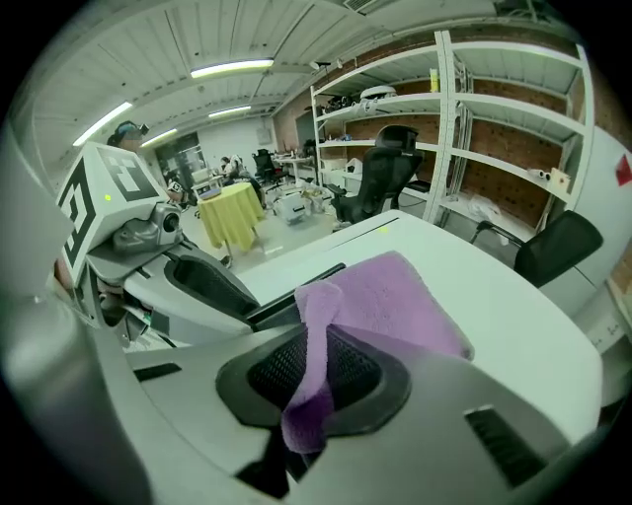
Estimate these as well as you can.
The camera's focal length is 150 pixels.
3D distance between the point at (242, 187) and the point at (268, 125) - 5261 mm
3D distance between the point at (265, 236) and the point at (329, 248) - 1918 mm
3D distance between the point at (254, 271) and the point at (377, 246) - 273 mm
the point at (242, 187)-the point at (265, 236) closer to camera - the point at (242, 187)
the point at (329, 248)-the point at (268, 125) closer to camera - the point at (329, 248)
